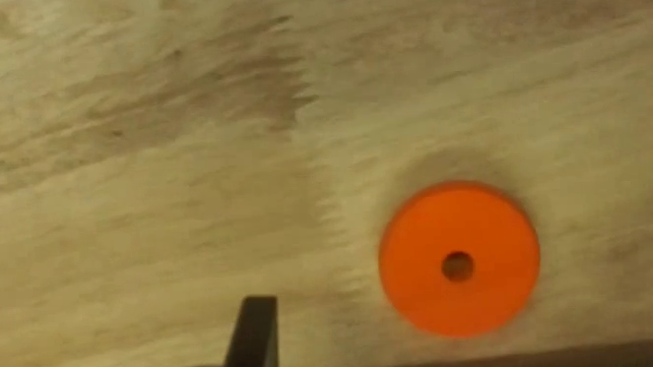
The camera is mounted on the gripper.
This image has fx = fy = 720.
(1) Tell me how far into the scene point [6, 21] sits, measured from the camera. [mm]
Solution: 174 mm.
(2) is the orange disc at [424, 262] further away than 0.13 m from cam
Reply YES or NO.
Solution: YES.
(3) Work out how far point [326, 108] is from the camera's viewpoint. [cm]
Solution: 17.3 cm.
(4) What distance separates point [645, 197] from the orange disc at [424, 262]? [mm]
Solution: 55 mm.
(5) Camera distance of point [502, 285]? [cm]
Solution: 16.9 cm.
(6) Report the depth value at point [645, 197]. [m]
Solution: 0.171 m.
